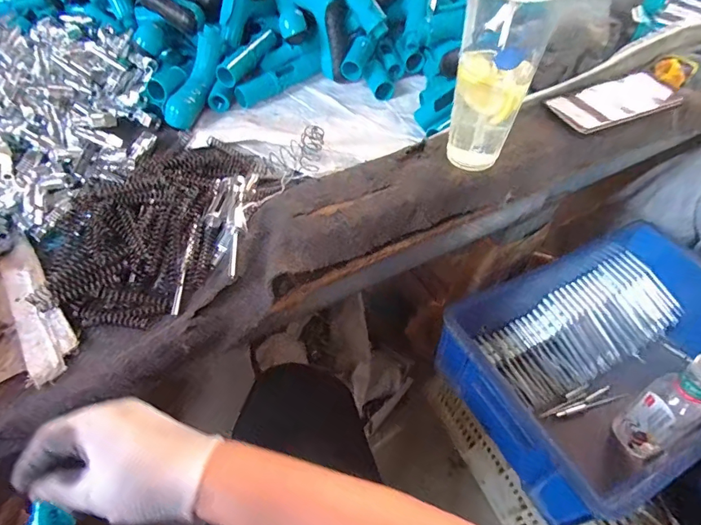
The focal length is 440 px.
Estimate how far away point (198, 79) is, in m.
0.573
